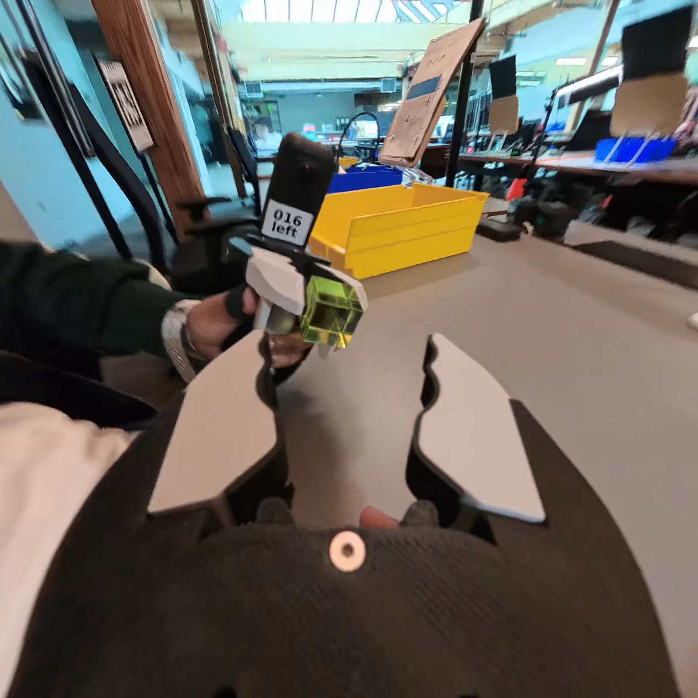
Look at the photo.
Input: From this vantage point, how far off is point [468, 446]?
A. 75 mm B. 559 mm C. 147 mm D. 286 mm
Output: A. 75 mm
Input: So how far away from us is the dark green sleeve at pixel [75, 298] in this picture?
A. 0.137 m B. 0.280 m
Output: B. 0.280 m
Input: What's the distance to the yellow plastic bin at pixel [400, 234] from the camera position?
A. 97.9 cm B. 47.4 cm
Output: B. 47.4 cm
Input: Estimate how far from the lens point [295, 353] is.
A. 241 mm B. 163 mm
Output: A. 241 mm
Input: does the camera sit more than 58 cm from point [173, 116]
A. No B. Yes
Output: B. Yes
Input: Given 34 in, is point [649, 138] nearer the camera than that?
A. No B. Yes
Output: A. No
